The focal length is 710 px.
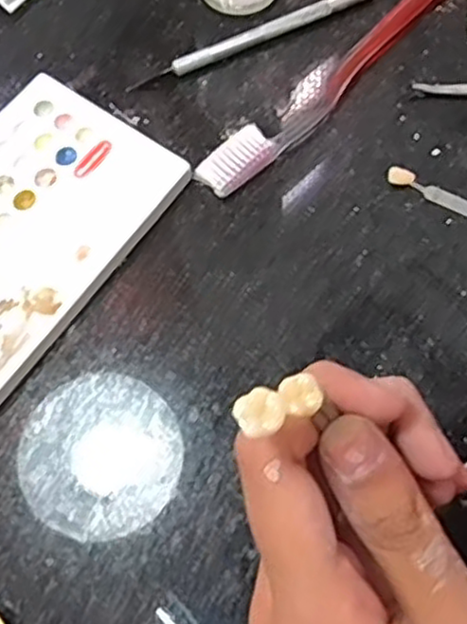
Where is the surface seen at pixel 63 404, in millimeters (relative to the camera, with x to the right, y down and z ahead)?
(-67, 34, 295)

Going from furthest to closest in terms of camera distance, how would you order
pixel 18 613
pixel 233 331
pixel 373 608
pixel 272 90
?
pixel 272 90 → pixel 233 331 → pixel 18 613 → pixel 373 608

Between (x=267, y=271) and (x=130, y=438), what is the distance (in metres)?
0.09

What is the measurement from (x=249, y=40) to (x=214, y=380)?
0.562 ft

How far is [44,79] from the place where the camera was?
13.09 inches

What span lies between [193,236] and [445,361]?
11.9 centimetres

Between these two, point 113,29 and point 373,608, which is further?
point 113,29

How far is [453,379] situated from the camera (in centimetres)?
29.0

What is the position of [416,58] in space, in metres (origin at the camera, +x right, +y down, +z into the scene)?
(0.093, -0.129, 0.339)

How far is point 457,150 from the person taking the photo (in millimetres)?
321

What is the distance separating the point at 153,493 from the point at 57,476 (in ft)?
0.12

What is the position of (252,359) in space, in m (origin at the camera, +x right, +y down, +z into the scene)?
(0.008, 0.018, 0.297)

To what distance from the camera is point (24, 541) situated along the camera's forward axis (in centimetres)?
28.0

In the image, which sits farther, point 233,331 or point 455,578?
point 233,331

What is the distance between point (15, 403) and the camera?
0.30 m

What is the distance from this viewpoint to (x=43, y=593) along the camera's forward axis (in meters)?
0.28

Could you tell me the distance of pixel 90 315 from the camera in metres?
0.31

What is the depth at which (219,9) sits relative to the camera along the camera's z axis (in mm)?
354

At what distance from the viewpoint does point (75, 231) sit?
306 mm

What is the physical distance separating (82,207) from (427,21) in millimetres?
201

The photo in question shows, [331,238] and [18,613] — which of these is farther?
[331,238]

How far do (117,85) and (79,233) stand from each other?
88 millimetres

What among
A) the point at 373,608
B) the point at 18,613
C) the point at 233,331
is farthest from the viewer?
the point at 233,331
